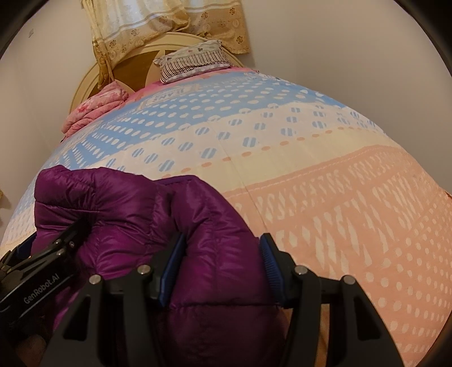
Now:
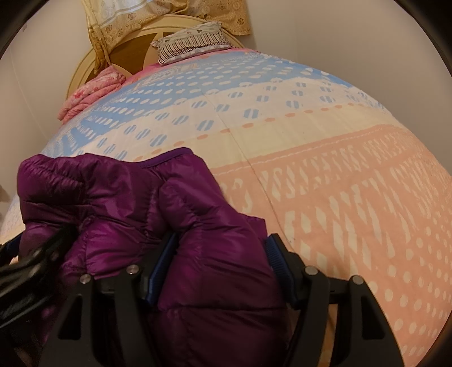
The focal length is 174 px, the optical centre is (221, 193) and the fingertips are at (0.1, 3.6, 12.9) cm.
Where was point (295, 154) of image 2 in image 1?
[286, 181]
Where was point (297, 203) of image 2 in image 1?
[286, 223]
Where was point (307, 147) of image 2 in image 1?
[297, 174]
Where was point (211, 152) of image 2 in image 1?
[215, 179]
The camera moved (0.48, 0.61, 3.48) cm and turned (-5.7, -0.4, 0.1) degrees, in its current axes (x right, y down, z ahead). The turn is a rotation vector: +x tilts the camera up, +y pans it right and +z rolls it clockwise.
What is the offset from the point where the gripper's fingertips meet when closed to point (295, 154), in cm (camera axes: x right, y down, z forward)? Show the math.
Match in image 1: (286, 181)
Lens distortion: small
Corrected for the turn = (286, 181) rotated by (5.7, 0.4, -0.1) degrees = (288, 163)
Parallax in y = 163 - 154 = 9 px, too small to triangulate
Estimated depth ≈ 17.3 cm
Right of the camera ≈ 8.1 cm
Down from the camera ≈ -4.2 cm
Offset = (right, down, depth) - fingertips = (8.1, -4.2, 17.3) - (0.1, 3.6, 12.9) = (8.0, -7.8, 4.4) cm
Is that point where the fingertips would close? no
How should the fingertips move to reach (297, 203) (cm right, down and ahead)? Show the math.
Match in image 1: (286, 223)
Lens distortion: too large to triangulate
Estimated depth ≈ 13.5 cm
Right of the camera ≈ 6.3 cm
Down from the camera ≈ 0.8 cm
Offset = (right, down, depth) - fingertips = (6.3, 0.8, 13.5) - (0.1, 3.6, 12.9) = (6.2, -2.8, 0.6) cm
Is that point where the fingertips would close? no
